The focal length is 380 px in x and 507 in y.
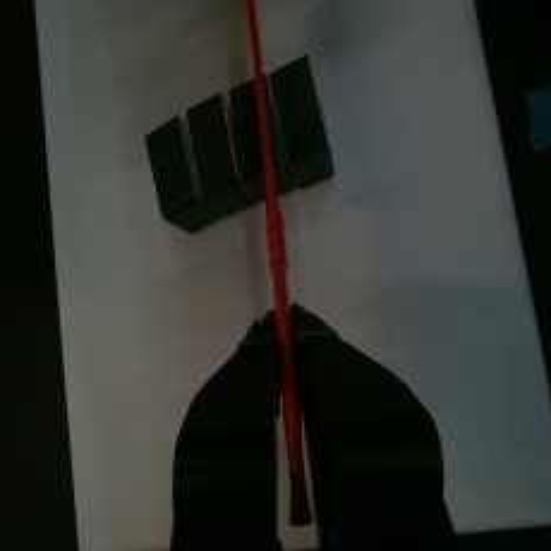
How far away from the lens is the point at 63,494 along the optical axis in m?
0.238

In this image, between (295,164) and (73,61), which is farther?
(73,61)

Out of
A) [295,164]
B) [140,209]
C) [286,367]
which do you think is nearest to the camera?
[286,367]

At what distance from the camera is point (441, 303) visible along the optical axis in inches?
7.61

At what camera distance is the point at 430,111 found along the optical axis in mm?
199

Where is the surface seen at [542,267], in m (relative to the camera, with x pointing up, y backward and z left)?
(0.003, -0.184, -0.130)

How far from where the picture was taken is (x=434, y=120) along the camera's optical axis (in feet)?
0.649

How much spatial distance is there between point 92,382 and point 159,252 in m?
0.078

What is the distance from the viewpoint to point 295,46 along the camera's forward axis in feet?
0.713

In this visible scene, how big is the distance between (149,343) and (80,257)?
0.067m

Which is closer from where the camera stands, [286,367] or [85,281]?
[286,367]

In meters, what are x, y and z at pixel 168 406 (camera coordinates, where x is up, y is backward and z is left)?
(-0.059, -0.224, 0.065)

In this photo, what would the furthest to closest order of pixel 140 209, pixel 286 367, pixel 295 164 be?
pixel 140 209 > pixel 295 164 > pixel 286 367

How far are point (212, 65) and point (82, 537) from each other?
0.236 metres

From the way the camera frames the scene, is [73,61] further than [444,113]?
Yes

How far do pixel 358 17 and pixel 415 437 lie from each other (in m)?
0.190

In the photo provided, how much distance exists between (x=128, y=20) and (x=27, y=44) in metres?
0.082

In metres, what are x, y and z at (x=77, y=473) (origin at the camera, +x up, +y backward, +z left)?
(-0.096, -0.236, 0.128)

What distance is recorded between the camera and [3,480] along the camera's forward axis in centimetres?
24.9

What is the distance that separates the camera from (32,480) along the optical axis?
0.800 ft

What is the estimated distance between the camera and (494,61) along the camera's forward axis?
0.193 m

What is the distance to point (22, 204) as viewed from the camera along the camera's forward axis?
25.7 cm

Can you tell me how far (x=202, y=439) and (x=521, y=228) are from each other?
18.2 centimetres
